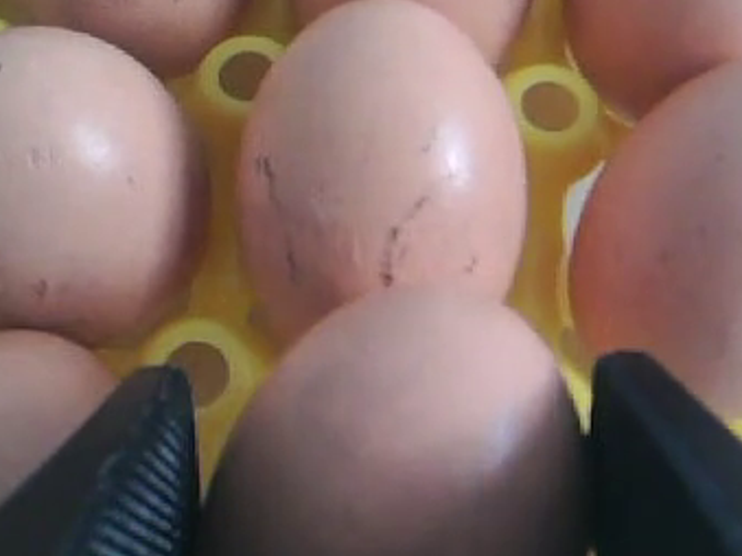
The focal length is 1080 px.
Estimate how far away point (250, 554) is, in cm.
10.2
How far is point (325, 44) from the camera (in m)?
0.147
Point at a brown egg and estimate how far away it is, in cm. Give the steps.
Location: (392, 533)
Endpoints: (209, 497), (585, 497)
Size in pixels = 585 - 209 = 376 px
Real size ≈ 3.7 cm
Distance from the camera = focal length · real size / size in pixels = 1080 · 3.7 / 376 = 10.6 cm
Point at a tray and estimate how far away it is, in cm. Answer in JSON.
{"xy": [235, 75], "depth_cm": 17.2}
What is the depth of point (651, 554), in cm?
9.6
